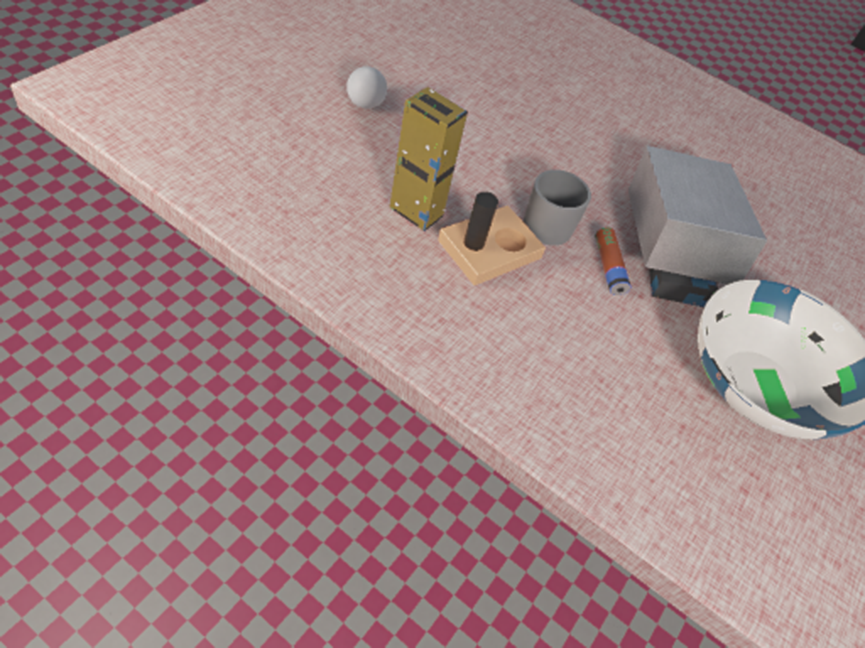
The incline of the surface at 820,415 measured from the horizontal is 41 degrees.
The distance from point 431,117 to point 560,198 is 17.0 cm.
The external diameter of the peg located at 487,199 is 1.9 cm.
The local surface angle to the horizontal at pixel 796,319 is 55 degrees.
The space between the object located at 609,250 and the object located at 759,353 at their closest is 6.6 cm.
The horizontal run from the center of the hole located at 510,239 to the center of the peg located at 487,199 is 3.4 cm.
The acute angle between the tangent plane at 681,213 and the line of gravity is 79 degrees.
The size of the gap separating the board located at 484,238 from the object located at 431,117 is 1.4 cm.
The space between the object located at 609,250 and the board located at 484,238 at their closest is 5.3 cm.
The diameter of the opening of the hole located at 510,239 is 2.8 cm.
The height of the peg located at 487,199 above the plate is 5.1 cm.
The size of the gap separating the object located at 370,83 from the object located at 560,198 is 18.4 cm.
